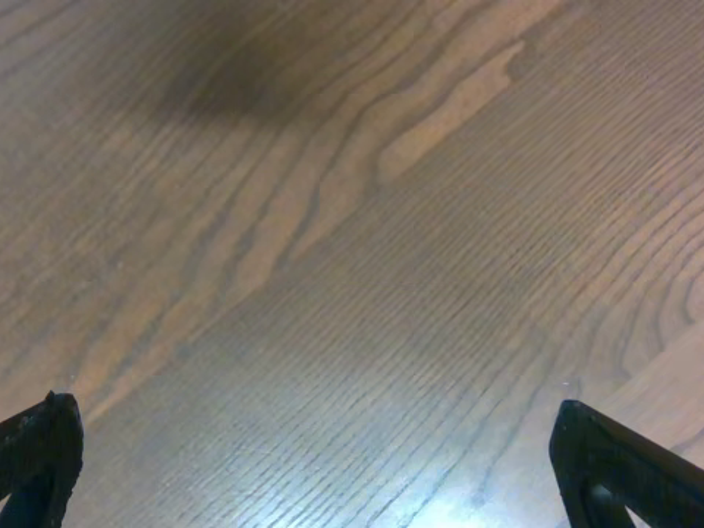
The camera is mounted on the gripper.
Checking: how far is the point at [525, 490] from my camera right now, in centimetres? approx. 28.5 centimetres
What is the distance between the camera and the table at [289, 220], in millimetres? approx. 278 millimetres
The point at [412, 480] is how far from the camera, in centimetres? approx. 27.9 centimetres
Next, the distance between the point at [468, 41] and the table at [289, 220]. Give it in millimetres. approx. 154 millimetres
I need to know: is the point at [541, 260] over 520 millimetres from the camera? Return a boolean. false
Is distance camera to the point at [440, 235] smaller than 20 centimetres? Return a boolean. false
